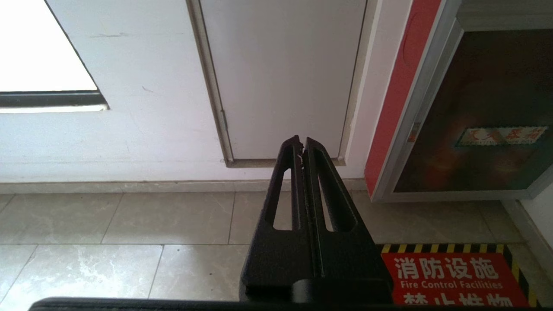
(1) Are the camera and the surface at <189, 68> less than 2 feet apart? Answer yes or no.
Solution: No.
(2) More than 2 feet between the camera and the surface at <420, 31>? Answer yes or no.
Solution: Yes.
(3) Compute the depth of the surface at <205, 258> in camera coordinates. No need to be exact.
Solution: 4 feet.
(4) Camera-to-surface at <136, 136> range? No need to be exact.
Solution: 4 feet.
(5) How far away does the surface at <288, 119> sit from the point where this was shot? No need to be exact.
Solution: 4 feet.
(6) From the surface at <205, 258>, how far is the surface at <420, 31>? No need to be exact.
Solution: 4 feet.
